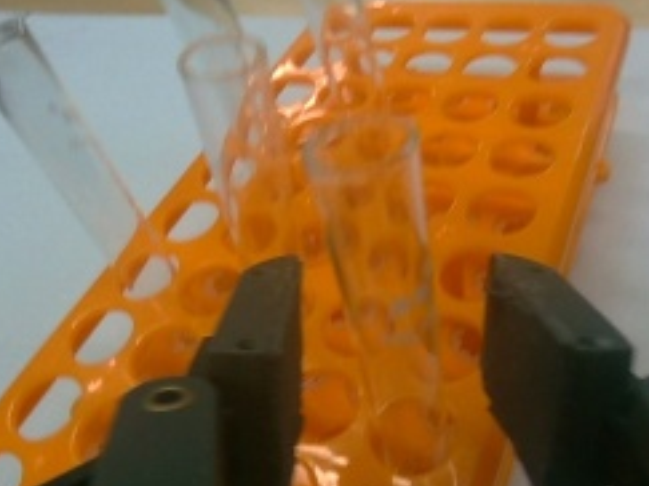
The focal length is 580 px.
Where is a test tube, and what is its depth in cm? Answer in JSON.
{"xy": [1, 52], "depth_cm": 12.2}
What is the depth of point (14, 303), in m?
0.248
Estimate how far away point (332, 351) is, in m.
0.139
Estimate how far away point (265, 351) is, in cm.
7.5
